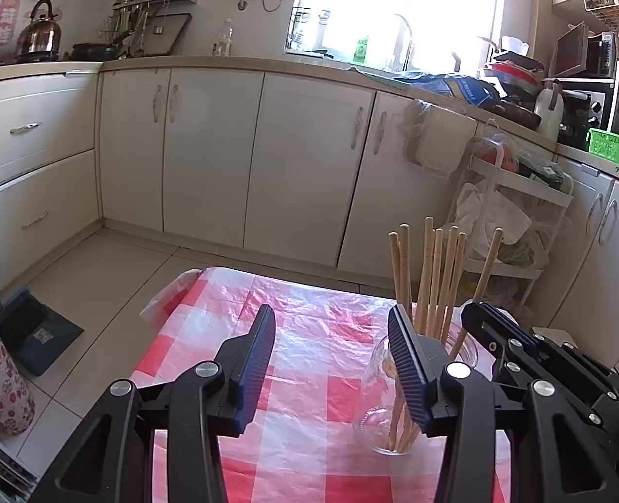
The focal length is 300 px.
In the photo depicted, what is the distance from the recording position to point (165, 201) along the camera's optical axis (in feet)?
3.668

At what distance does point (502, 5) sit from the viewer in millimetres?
951

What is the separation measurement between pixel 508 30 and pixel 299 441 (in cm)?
188.1

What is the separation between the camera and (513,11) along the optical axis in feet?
3.103

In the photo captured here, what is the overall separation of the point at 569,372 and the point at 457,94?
3.714 ft

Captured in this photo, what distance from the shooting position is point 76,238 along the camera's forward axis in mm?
1040

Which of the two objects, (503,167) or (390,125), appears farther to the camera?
(390,125)

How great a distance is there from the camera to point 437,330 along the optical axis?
202 mm

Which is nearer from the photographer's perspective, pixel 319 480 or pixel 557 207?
pixel 319 480

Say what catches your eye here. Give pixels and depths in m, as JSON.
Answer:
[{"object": "jar", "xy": [383, 426], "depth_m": 0.234}]

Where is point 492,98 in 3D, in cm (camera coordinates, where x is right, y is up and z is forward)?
(66.3, 55.6, 84.7)

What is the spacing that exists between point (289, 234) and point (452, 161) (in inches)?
24.84

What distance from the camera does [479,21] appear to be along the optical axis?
1.092 meters

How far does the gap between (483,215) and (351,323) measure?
0.626 metres

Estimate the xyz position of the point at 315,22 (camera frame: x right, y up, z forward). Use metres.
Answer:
(0.008, 1.188, 1.237)

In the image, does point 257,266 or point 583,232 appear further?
point 257,266

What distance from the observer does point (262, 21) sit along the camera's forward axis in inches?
46.53

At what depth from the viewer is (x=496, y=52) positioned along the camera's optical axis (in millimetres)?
1027
